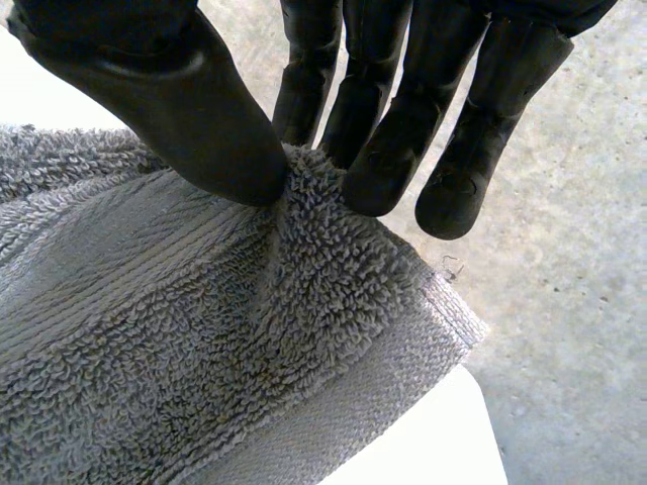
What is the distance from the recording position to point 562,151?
2.002 ft

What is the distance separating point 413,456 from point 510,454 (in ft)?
1.509

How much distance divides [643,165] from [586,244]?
138 millimetres

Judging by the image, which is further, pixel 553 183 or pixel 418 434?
pixel 553 183

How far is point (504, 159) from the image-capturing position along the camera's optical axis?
0.630 m

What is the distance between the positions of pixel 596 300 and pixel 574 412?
21.5 cm

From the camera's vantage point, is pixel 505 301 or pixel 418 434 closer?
pixel 418 434

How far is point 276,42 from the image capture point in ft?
2.178

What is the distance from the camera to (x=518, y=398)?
2.358 feet

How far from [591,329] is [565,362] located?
2.83 inches

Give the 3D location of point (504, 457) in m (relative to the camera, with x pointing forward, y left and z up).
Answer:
(0.755, -0.354, -0.418)

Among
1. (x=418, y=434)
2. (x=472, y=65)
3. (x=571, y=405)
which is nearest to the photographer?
(x=418, y=434)

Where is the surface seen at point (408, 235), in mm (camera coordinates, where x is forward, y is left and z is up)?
(691, -154, 6)

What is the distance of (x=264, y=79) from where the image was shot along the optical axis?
0.682m

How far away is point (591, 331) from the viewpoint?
66.3 cm

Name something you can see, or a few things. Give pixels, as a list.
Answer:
- towel (221,345)

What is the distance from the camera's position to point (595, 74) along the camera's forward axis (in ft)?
1.897

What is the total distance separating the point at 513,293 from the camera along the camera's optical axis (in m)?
0.676
